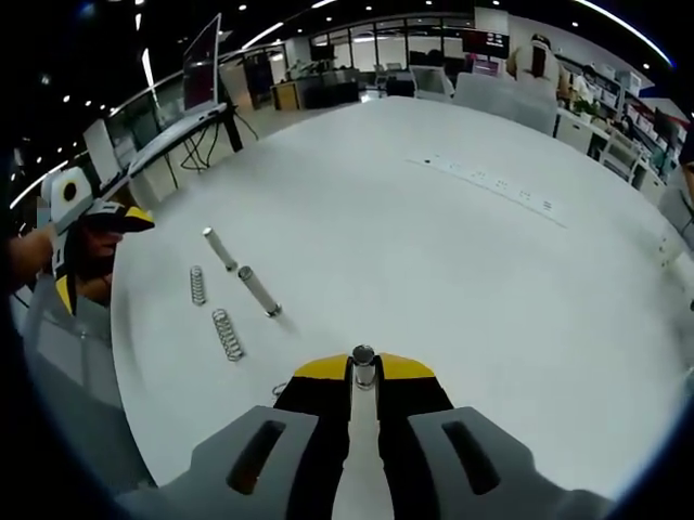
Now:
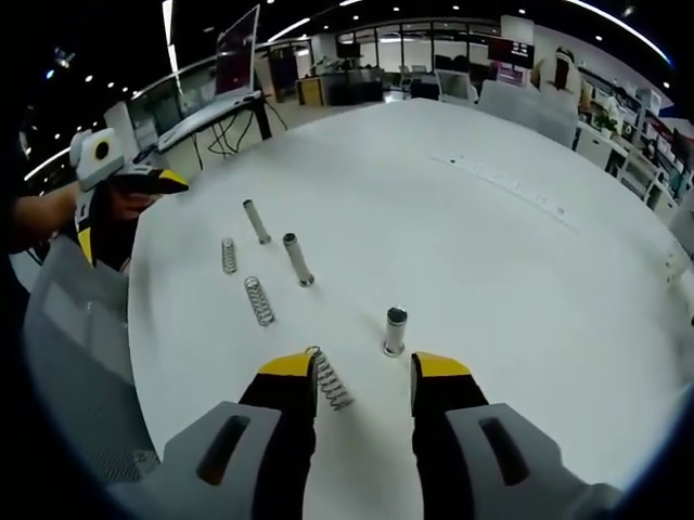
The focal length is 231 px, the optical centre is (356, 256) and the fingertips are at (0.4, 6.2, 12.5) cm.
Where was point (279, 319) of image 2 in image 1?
[248, 353]
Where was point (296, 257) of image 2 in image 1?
[258, 289]
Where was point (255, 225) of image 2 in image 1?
[219, 254]
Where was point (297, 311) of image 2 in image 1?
[266, 344]
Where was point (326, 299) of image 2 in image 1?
[295, 329]
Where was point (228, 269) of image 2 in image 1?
[197, 300]
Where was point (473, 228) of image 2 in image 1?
[452, 235]
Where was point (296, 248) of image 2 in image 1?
[255, 281]
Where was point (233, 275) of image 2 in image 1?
[203, 307]
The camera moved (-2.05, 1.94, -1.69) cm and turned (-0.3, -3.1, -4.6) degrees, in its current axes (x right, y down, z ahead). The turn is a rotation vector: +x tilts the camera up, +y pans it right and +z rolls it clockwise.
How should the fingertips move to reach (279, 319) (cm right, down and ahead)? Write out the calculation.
Match in image 1: (248, 353)
Lens distortion: too large to triangulate
Depth by eye ≈ 19.3 cm
Right of the camera ≈ -6.9 cm
Down from the camera ≈ 5.7 cm
Offset = (right, down, depth) − fingertips = (-6.9, 5.7, 19.3) − (0.4, 6.2, 12.5) = (-7.3, -0.5, 6.8) cm
Would closing now pinch that exact spot? no
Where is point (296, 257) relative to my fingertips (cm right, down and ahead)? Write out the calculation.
Match in image 1: (258, 289)
Lens distortion: too large to triangulate
Depth by eye ≈ 18.8 cm
Right of the camera = (x − centre x) × depth ÷ focal length = (296 − 356) × 18.8 ÷ 231 = -4.9 cm
Down from the camera = (y − centre y) × depth ÷ focal length = (257 − 256) × 18.8 ÷ 231 = 0.1 cm
Offset = (right, down, depth) − fingertips = (-4.9, 0.1, 18.8) − (0.4, 6.2, 12.5) = (-5.3, -6.1, 6.3) cm
Would closing now pinch that exact spot? no
